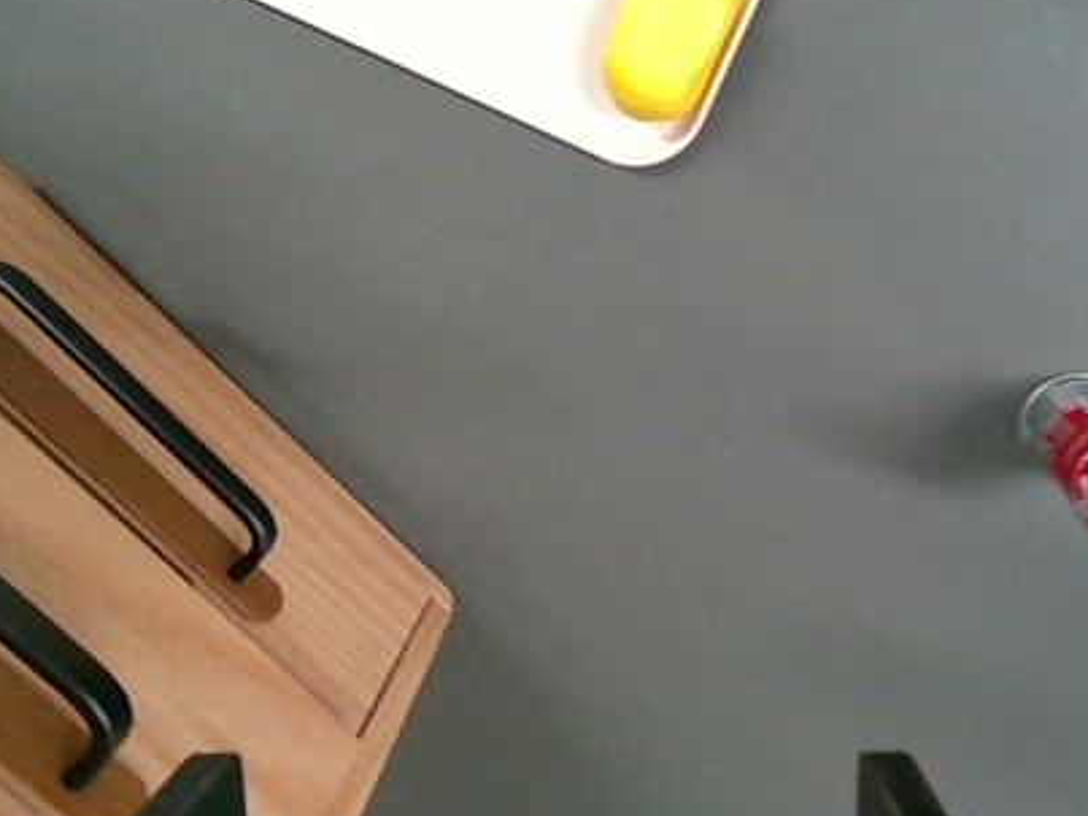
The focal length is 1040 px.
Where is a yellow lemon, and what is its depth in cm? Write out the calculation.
Location: (681, 1)
Edges: (619, 3), (724, 45)
Span in the image = sqrt((724 - 619)**2 + (45 - 3)**2) = 113 px
Physical span ~ 4.9 cm
Depth = focal length * physical span / span in the image = 1040 * 4.9 / 113 = 45.1 cm
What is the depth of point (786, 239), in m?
0.513
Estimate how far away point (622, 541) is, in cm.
57.5
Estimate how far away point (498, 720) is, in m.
0.621
